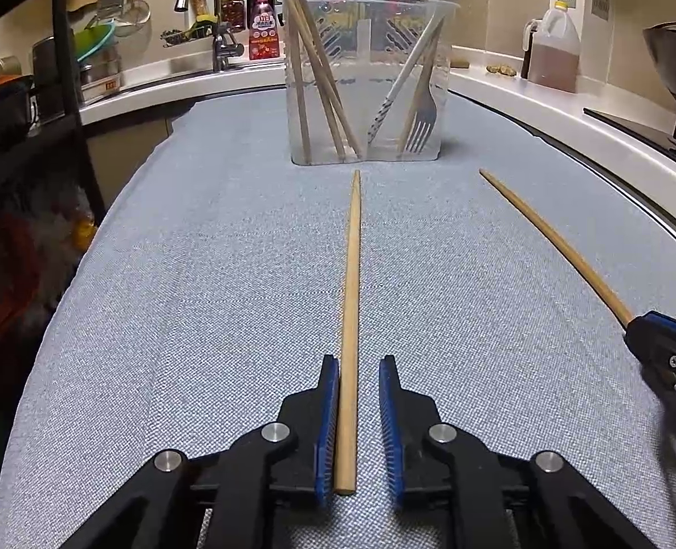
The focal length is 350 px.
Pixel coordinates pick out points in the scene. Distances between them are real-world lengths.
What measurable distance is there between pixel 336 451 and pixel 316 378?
0.107 feet

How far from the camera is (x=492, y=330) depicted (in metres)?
0.146

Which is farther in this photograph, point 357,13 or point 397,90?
point 397,90

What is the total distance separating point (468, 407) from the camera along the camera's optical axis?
0.117 metres

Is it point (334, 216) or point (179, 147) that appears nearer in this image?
point (334, 216)

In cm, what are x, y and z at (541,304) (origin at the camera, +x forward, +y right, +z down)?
(15.8, 10.4, 1.5)

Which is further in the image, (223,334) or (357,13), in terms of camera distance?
(357,13)

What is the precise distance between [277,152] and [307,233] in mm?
165

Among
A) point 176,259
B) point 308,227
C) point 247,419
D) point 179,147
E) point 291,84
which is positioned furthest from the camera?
point 179,147

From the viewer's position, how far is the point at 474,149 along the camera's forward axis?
341mm

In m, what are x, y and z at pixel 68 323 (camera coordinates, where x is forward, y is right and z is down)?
(0.150, -0.150, 0.026)

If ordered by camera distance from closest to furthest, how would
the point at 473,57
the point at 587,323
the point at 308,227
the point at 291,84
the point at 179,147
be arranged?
the point at 587,323, the point at 308,227, the point at 291,84, the point at 179,147, the point at 473,57

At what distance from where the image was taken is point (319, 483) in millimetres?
66

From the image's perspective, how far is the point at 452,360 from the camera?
0.443 feet

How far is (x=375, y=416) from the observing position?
0.384 ft

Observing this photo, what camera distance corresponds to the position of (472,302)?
0.161m

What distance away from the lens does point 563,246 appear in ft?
0.638

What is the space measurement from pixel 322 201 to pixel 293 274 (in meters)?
0.084

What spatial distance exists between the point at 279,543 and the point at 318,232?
0.555ft

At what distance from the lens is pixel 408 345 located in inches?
5.59

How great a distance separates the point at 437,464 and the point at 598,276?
17.2 cm

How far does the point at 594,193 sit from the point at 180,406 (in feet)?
1.196

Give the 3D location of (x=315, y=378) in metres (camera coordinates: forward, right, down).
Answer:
(0.131, -0.009, 0.040)
